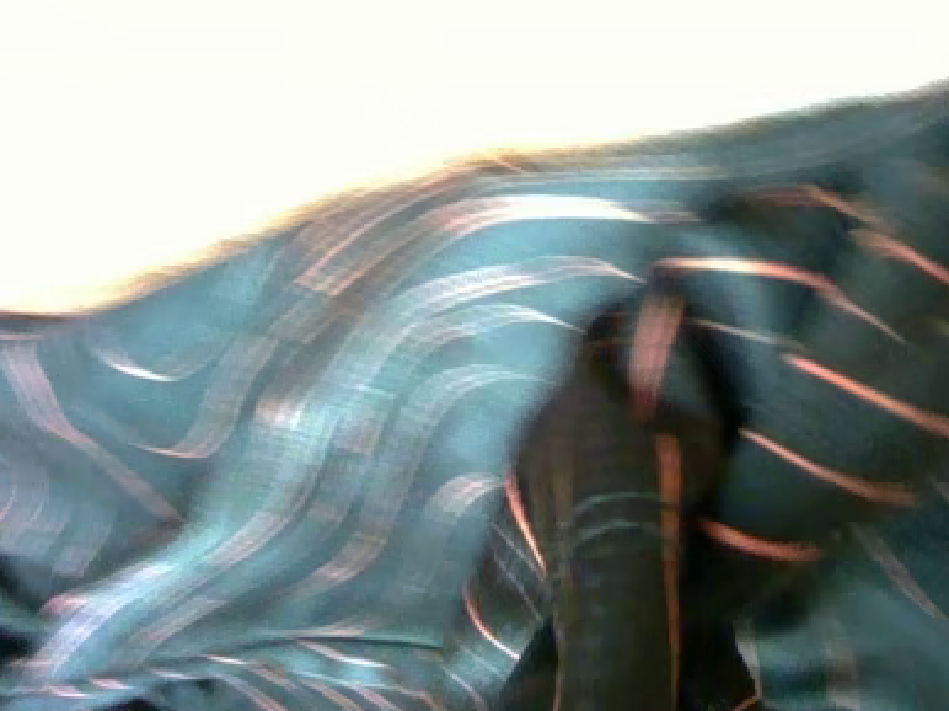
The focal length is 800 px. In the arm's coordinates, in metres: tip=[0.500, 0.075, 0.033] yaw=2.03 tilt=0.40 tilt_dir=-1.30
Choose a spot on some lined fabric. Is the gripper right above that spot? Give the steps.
Lined fabric: at (773, 468)
Where the gripper would land: (667, 540)
Gap right in the picture: about 0.015 m
Gap up in the picture: about 0.014 m
Picture right, in the arm's axes = (cos(yaw), sin(yaw)) = (cos(2.03), sin(2.03)) = (-0.443, 0.896)
Picture up, in the arm's axes = (-sin(yaw), cos(yaw)) = (-0.896, -0.443)
Move = gap right * picture right + gap up * picture up = 0.015 * (-0.443, 0.896) + 0.014 * (-0.896, -0.443) = (-0.019, 0.007) m
Goal = tip + move = (0.500, 0.075) + (-0.019, 0.007) = (0.481, 0.082) m
Distance to move = sqrt((-0.019)^2 + 0.007^2) = 0.02025 m
Lined up (within 0.02 m)? 0.02025 >= 0.02, so no
